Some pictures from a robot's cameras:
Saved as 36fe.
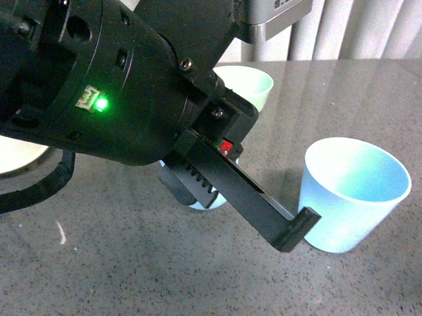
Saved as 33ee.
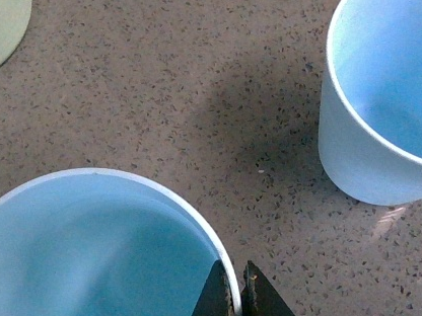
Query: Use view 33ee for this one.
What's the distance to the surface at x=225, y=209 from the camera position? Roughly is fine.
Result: About 20 cm from the camera.
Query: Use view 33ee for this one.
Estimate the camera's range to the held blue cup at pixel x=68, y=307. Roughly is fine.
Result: Roughly 15 cm from the viewpoint.
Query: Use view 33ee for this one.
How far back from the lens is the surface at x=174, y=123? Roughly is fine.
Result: It's about 22 cm away.
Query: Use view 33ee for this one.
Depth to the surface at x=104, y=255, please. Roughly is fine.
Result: Depth: 16 cm.
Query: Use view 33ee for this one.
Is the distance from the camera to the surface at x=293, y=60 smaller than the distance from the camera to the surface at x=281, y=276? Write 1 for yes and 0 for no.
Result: 0
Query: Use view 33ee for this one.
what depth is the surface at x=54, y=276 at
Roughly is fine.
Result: Somewhere near 14 cm.
